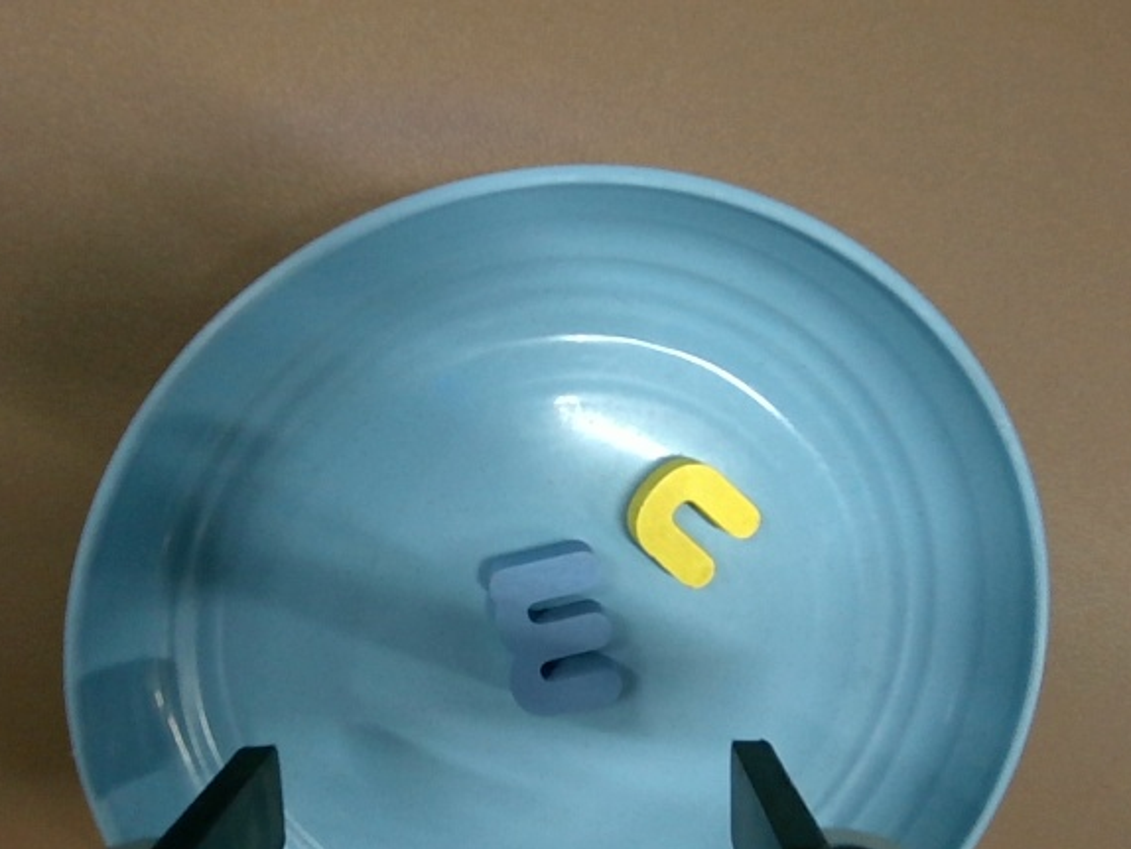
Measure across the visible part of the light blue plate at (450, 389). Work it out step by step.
Physical size ≈ 18.5 cm
Edges: (79, 556), (1045, 556)
Size in the image = 1045 - 79 = 966 px
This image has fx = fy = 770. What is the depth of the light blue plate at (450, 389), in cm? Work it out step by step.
Depth = focal length × physical size / size in the image = 770 × 18.5 / 966 = 14.7 cm
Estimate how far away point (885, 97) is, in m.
0.160
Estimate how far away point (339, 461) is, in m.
0.155
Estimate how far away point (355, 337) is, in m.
0.146
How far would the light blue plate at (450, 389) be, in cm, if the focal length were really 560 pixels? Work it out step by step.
Depth = focal length × physical size / size in the image = 560 × 18.5 / 966 = 10.7 cm
